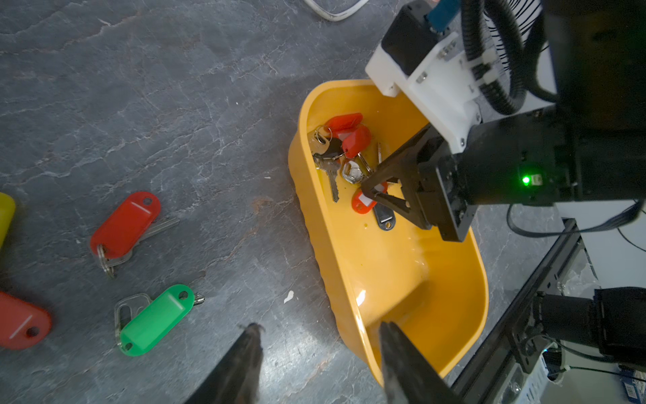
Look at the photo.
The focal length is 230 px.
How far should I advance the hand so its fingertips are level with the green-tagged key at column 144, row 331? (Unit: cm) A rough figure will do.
4
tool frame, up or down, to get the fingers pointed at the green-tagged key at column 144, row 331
down
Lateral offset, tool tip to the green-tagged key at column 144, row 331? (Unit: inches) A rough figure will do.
left 5
